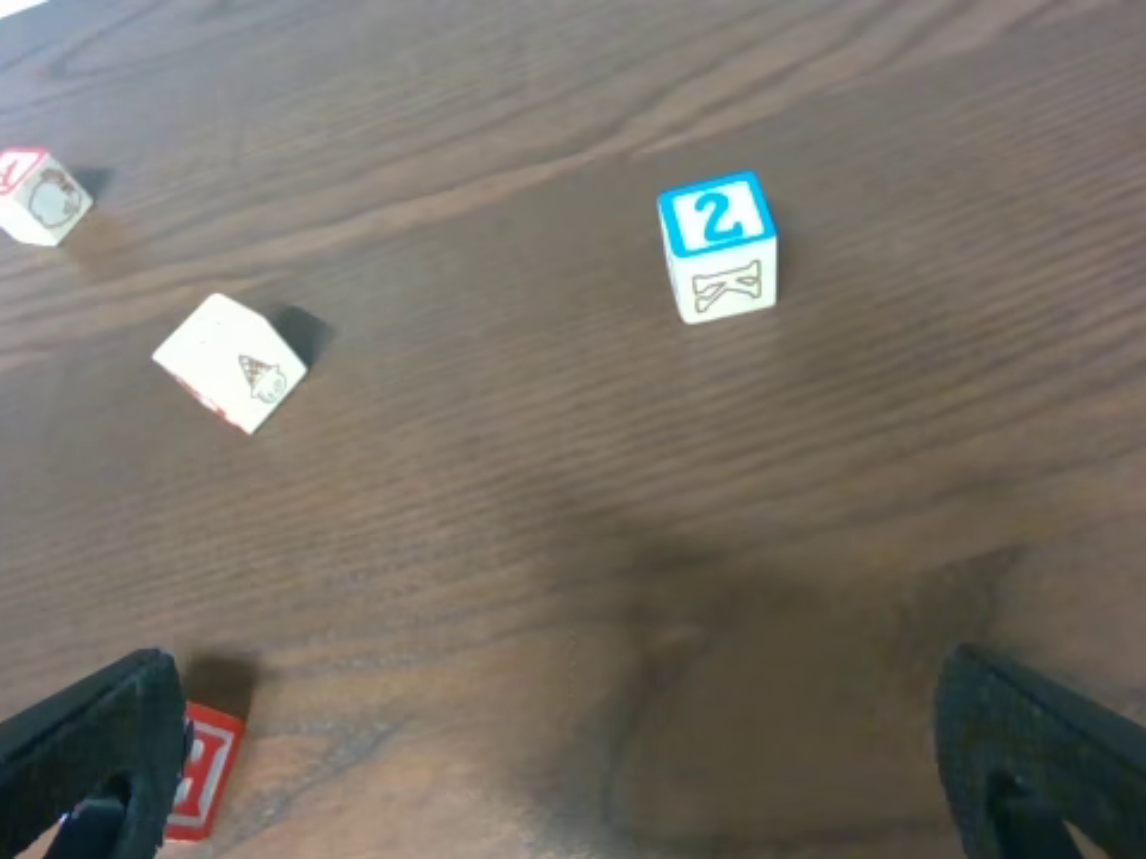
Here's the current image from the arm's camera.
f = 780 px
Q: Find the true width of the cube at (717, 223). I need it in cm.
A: 3.1 cm.
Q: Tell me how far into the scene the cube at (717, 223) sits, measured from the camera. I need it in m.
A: 0.222 m.
